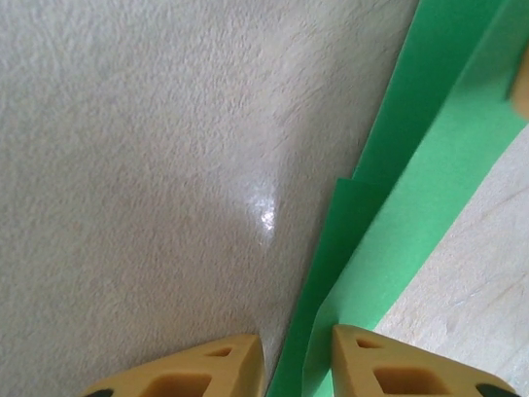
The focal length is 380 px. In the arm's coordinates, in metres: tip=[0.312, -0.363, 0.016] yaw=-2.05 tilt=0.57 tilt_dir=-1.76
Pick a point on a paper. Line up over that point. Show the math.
Paper: at (416, 197)
Going straight down, the gripper lands at: (289, 342)
Offset right in the picture ≈ 0.030 m
Offset up in the picture ≈ 0.036 m
Picture right, in the arm's axes = (cos(yaw), sin(yaw)) = (cos(-2.05), sin(-2.05)) = (-0.461, -0.887)
Picture up, in the arm's axes = (-sin(yaw), cos(yaw)) = (0.887, -0.461)
Move = offset right * picture right + offset up * picture up = 0.030 * (-0.461, -0.887) + 0.036 * (0.887, -0.461) = (0.018, -0.043) m
New position = tip + move = (0.312, -0.363) + (0.018, -0.043) = (0.330, -0.406) m
Length of the move = sqrt(0.018^2 + (-0.043)^2) = 0.047 m
Lined up before moving (within 0.02 m)? 0.047 >= 0.02, so no
